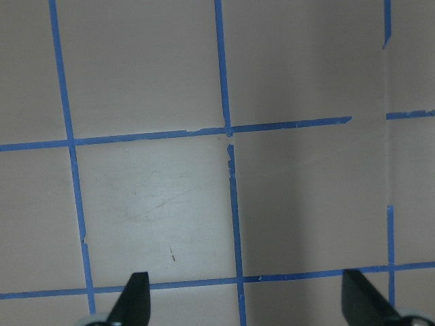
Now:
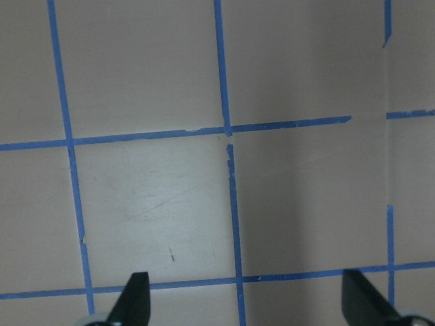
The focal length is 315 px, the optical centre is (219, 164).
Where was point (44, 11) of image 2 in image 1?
[46, 13]
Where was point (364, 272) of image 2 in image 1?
[364, 272]
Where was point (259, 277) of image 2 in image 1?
[259, 277]
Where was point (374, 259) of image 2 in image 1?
[375, 260]
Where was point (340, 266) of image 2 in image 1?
[340, 266]
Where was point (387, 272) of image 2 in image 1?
[387, 272]
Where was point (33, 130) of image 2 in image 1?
[35, 130]
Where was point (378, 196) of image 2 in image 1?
[379, 196]
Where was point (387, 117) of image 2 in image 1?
[387, 117]
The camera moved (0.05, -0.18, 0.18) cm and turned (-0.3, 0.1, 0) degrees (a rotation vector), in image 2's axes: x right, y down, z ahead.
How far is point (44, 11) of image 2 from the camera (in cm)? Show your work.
Match in image 1: (46, 13)
Lens distortion: small
With the camera's turn undone = (46, 13) rotated by (0.3, -0.1, 0) degrees = (45, 11)
Shift in x = 45 - 44 = 1 px, too small to triangulate
Estimated depth: about 44.9 cm
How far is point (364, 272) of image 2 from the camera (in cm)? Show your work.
Match in image 1: (364, 272)
Lens distortion: small
With the camera's turn undone = (364, 272) rotated by (0.3, -0.1, 0) degrees = (363, 270)
Shift in y = 270 - 272 = -2 px, too small to triangulate
Estimated depth: about 49.5 cm
